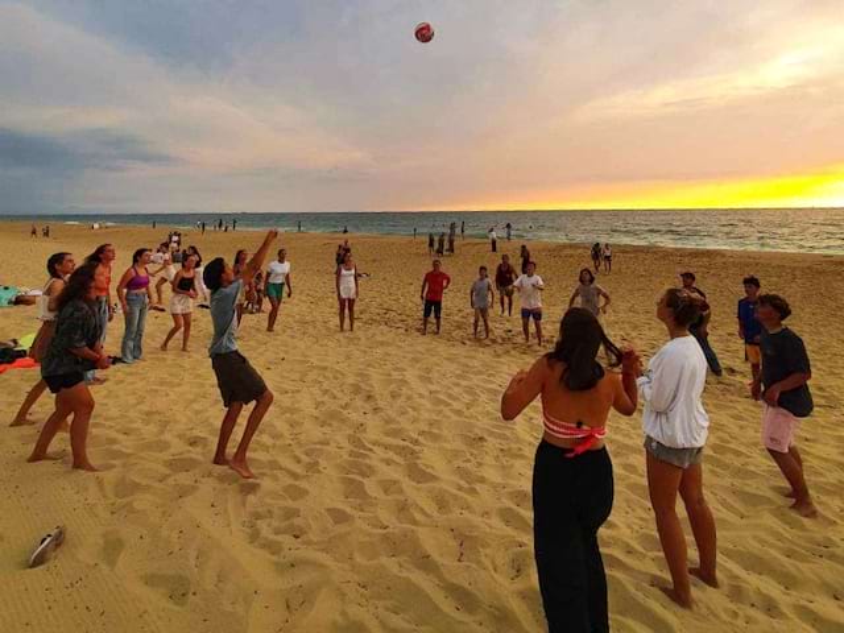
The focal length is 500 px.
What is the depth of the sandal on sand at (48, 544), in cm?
306.4
